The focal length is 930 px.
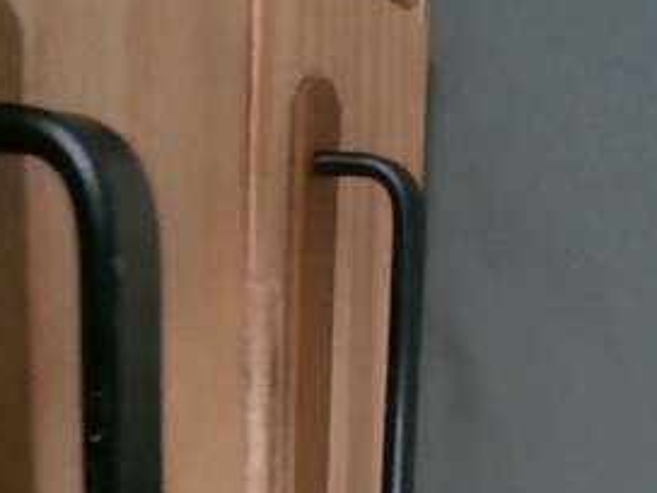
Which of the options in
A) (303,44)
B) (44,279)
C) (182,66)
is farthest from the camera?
(303,44)

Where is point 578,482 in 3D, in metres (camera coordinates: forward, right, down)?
(0.378, 0.104, 0.098)

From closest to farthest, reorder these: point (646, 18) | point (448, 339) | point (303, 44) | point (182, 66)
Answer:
point (182, 66) < point (303, 44) < point (646, 18) < point (448, 339)

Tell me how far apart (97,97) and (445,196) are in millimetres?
238

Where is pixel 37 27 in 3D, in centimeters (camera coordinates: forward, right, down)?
(15.8, -4.8, -3.5)

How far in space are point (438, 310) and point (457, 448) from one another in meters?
0.06

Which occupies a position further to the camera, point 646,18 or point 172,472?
point 646,18

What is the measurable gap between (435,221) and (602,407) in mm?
103

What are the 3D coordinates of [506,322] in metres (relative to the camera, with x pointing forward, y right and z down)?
(0.387, 0.074, 0.032)

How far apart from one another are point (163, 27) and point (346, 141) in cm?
10.7

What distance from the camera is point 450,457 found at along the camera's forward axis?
0.40 m

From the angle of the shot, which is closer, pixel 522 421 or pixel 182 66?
pixel 182 66

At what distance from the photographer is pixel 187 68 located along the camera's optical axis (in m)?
0.20

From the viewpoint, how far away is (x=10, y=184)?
0.15m

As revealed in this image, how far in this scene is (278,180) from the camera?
24.9cm

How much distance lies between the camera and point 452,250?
0.39m

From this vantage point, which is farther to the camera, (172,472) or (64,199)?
(172,472)

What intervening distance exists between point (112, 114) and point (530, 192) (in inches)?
9.36

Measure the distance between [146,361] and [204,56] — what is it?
4.03 inches

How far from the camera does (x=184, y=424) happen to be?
208 mm

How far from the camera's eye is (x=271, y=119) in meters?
0.24

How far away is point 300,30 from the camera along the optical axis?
0.26 meters

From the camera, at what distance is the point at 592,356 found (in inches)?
14.74
